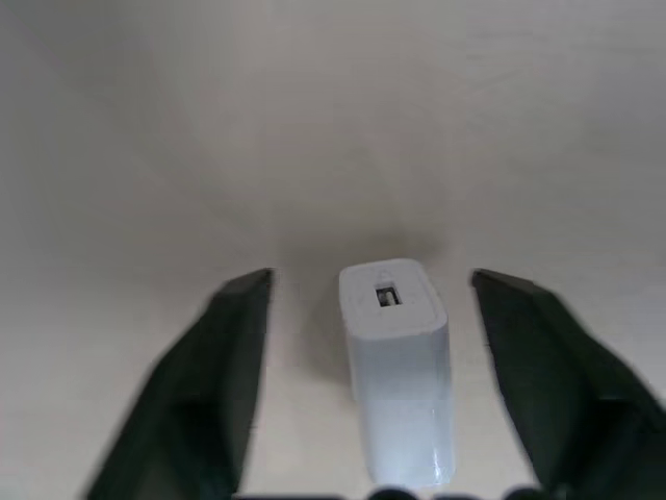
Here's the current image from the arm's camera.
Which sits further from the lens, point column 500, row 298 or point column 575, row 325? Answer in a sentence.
Point column 500, row 298 is the more distant one.
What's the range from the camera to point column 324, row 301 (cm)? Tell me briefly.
12.0 cm or so.
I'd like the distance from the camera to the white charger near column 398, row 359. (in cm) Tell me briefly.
Depth: 8.5 cm.
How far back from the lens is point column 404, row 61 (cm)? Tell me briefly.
9.8 cm.
